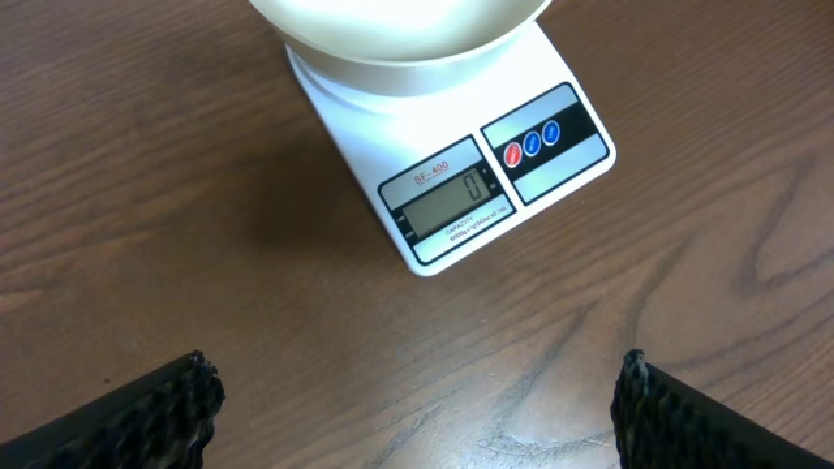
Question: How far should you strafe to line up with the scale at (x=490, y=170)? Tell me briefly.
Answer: About 43 mm right.

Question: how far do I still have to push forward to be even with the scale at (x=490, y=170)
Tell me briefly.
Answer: About 178 mm.

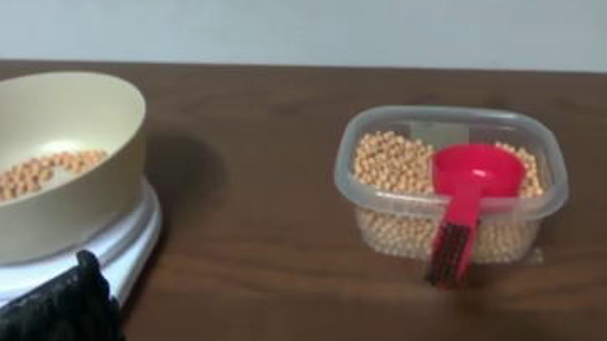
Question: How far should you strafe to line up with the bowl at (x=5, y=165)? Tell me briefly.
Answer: About 282 mm left.

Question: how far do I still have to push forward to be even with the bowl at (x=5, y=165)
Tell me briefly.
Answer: About 287 mm.

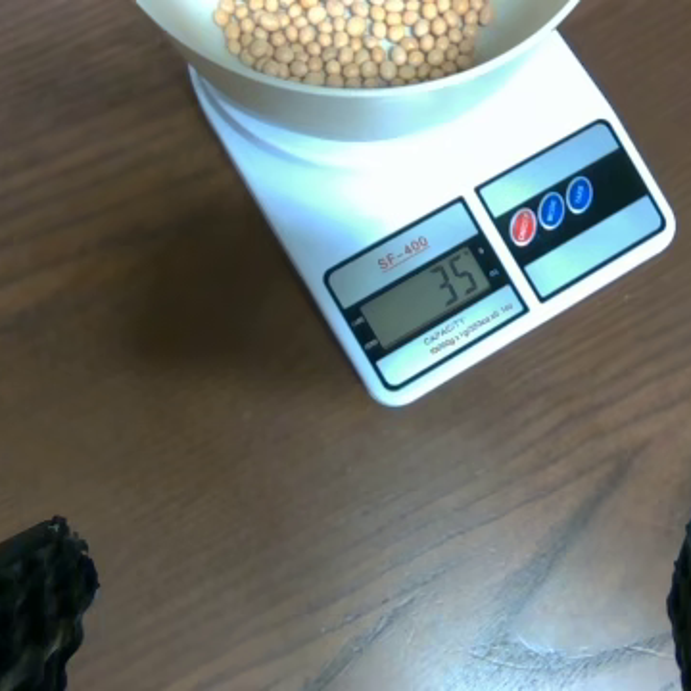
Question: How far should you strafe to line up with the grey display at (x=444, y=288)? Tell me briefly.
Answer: About 24 mm right.

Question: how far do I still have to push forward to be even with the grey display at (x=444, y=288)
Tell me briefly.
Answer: About 168 mm.

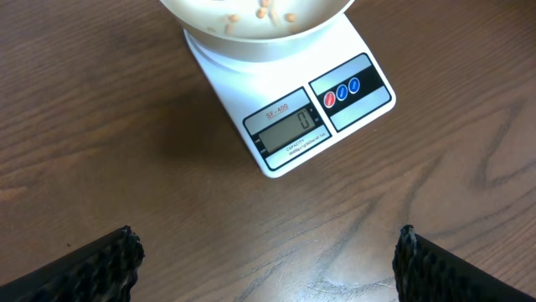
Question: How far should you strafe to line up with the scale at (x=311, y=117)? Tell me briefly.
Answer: About 39 mm right.

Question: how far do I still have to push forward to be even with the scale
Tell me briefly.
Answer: About 174 mm.

